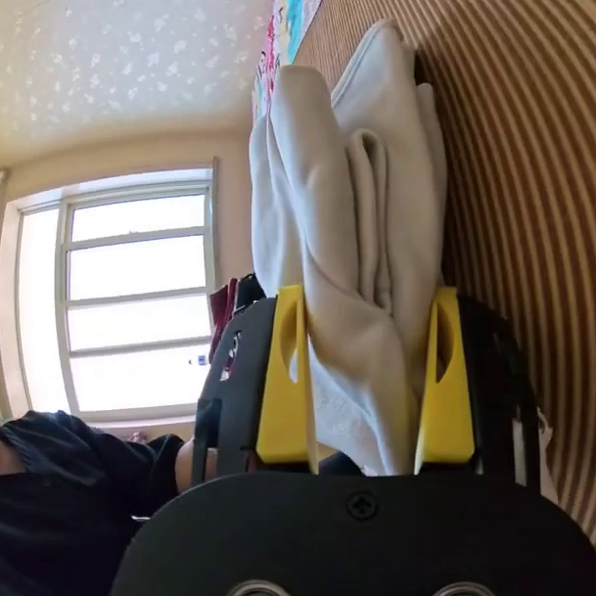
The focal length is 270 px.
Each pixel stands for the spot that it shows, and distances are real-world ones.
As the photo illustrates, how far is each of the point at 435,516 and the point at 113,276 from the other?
263.1 cm

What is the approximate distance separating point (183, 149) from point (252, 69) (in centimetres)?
84.9

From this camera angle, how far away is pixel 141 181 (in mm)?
2108

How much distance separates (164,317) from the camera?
216.1 centimetres

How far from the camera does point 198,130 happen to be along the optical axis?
1.991 meters

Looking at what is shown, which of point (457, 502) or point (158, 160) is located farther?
point (158, 160)

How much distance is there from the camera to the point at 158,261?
7.128ft

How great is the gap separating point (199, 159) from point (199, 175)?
0.577ft

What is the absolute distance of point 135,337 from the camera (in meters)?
2.120

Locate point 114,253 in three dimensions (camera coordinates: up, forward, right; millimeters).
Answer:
(358, 2112, -1584)

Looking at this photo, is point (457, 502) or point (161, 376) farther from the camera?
point (161, 376)

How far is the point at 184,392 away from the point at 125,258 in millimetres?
1196

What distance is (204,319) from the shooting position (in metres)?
2.202

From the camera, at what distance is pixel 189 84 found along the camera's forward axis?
1517mm

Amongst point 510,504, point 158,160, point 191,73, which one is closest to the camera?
point 510,504

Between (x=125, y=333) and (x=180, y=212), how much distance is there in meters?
1.088

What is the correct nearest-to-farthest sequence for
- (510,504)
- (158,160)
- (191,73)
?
(510,504)
(191,73)
(158,160)

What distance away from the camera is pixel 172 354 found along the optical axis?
2155 millimetres

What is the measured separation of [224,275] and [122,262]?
96.4 cm

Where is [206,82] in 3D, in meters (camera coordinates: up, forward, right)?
(1.446, 1.530, -0.714)

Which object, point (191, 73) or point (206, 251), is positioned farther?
point (206, 251)

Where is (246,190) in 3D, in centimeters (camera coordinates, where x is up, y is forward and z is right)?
(82.1, 204.5, -42.5)

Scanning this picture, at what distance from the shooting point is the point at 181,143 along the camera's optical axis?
197.6 centimetres
